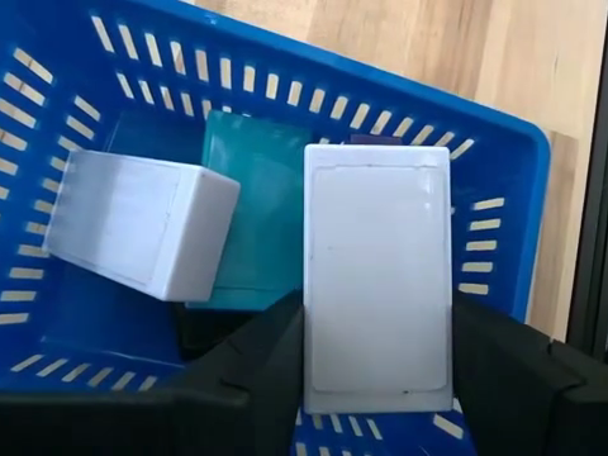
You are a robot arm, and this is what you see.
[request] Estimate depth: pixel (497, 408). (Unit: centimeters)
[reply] 7.3 cm
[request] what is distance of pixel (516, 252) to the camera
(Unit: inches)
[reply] 4.5 in
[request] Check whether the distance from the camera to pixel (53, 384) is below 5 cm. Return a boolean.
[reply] false
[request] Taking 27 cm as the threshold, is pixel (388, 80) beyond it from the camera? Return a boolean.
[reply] false
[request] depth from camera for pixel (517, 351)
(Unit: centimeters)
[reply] 6.7 cm
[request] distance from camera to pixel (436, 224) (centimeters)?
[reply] 9.4 cm
